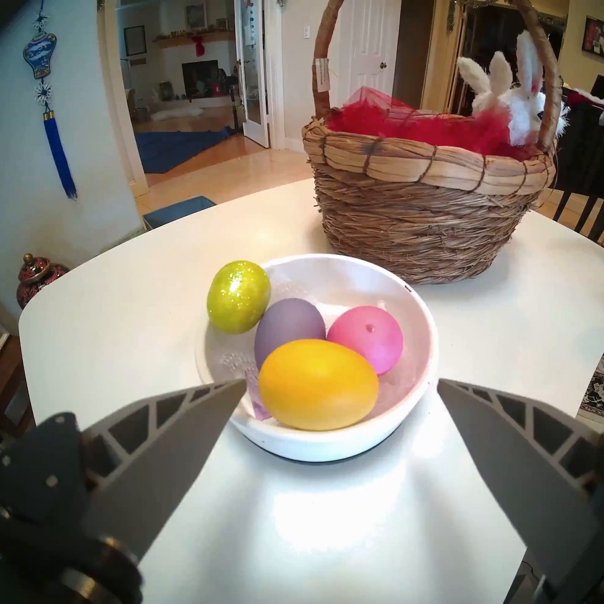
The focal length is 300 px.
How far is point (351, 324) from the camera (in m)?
0.156
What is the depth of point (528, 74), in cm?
21.6
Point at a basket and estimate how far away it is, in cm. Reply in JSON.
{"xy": [429, 212], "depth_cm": 22.3}
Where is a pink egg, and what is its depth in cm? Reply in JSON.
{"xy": [367, 330], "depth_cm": 15.2}
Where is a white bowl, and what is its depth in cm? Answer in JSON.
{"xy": [337, 284], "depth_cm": 22.7}
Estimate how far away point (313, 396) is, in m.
0.120
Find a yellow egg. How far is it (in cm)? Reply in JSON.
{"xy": [315, 384], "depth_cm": 12.1}
